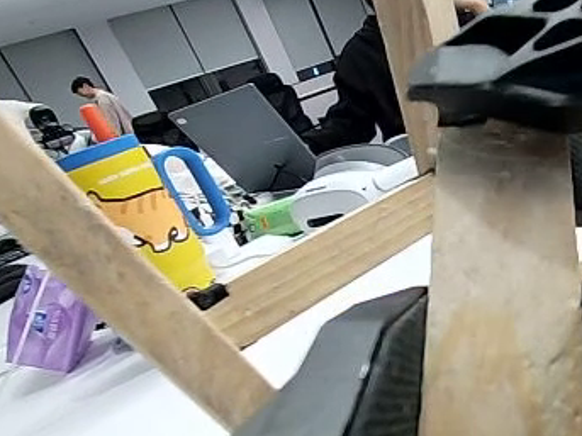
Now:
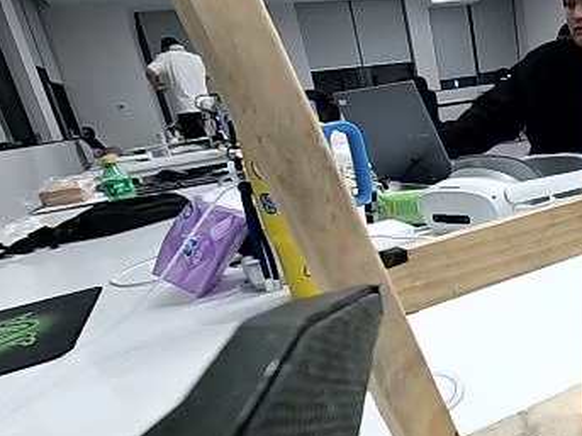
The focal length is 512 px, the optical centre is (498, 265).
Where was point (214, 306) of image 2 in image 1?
[85, 378]
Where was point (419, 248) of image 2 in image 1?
[240, 278]
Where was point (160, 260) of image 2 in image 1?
[10, 345]
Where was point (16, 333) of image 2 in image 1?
out of view
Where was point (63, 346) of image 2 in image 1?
out of view
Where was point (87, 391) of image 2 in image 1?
out of view
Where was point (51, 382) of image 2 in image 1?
out of view
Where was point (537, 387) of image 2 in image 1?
hidden
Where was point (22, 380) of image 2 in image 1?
out of view
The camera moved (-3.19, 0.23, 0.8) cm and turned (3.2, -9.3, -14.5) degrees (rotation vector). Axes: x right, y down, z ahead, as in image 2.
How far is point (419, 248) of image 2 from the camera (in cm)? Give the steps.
In image 1: (240, 278)
Lens distortion: small
Without the rotation = (240, 278) rotated by (-3.2, 9.3, 14.5) degrees = (338, 254)
Parallax in x = 338 - 419 = -81 px
Pixels from centre = 338 - 498 = -160 px
Depth = (focal length × move right - pixels from centre × move ahead) / parallax = (512 × (-3.19) - (-160) × 0.8) / (-81) = (-1633.28 - (-128)) / (-81) = -1505.28 / (-81) = 18.6 cm
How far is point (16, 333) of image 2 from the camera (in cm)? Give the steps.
In image 1: out of view, so can't triangulate
Depth by eye ≈ 58.6 cm
